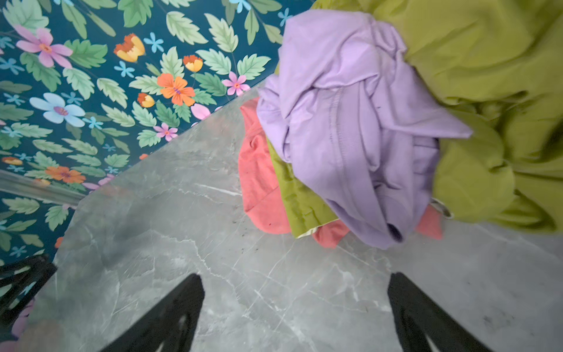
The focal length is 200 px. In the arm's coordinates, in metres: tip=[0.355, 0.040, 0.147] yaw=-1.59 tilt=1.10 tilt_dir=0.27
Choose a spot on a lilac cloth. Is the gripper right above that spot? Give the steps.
Lilac cloth: pixel (354, 121)
Where the gripper would land: (358, 291)
Offset right in the picture ≈ 0.040 m, ignoring height (the point only appears left of the landing spot because of the viewpoint)
Offset up in the picture ≈ 0.112 m
Picture right, in the arm's axes = (cos(yaw), sin(yaw)) = (cos(-1.59), sin(-1.59)) = (-0.019, -1.000)
Picture up, in the arm's axes = (-sin(yaw), cos(yaw)) = (1.000, -0.019)
Move = offset right × picture right + offset up × picture up = 0.040 × (-0.019, -1.000) + 0.112 × (1.000, -0.019) = (0.111, -0.042) m
Goal = tip + move = (0.355, 0.040) + (0.111, -0.042) = (0.466, -0.002) m
Length of the move = √(0.111² + (-0.042)²) = 0.119 m
Lined up (within 0.02 m)? 0.119 ≥ 0.02, so no
